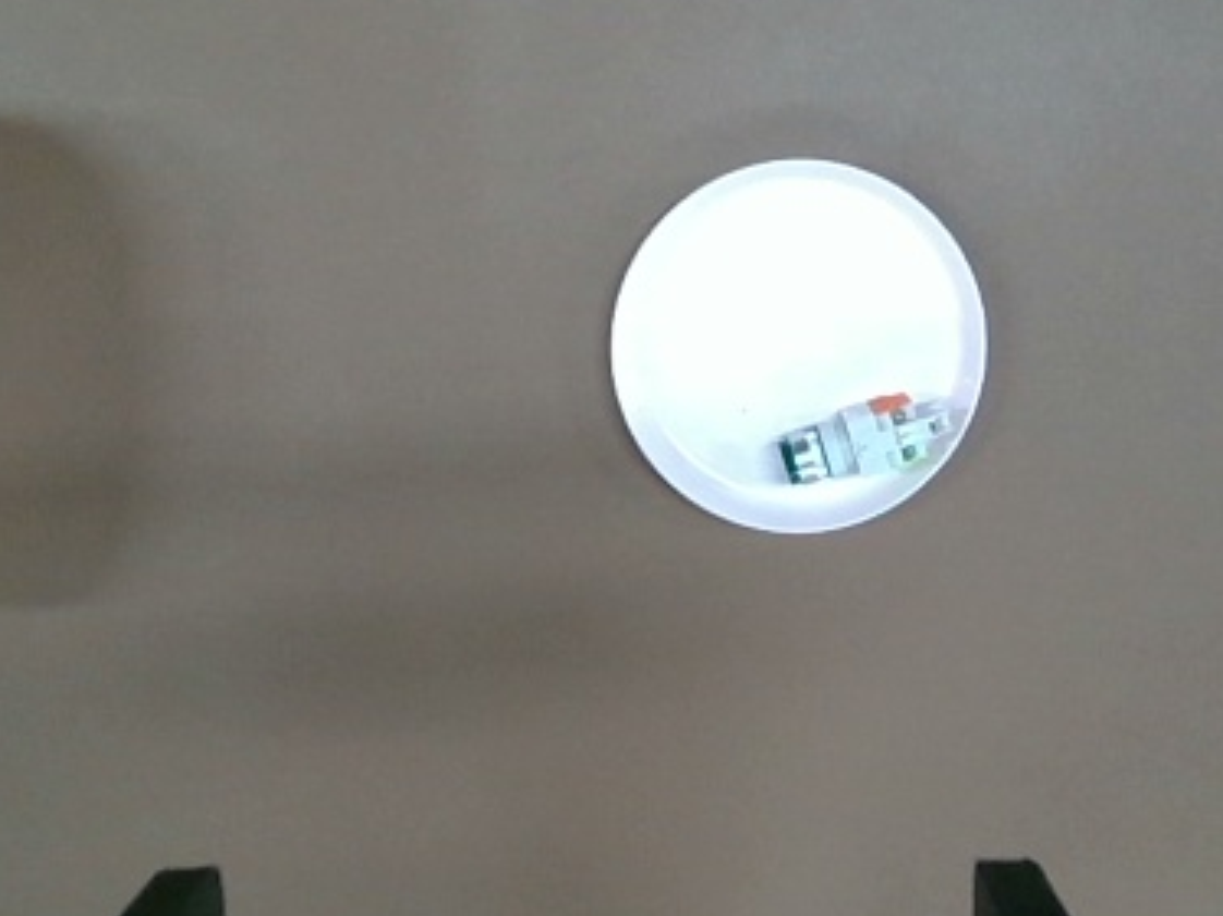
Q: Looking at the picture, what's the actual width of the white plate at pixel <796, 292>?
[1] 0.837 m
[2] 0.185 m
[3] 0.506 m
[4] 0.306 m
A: [2] 0.185 m
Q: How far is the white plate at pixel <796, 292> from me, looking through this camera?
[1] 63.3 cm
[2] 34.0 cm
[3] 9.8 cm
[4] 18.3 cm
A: [1] 63.3 cm
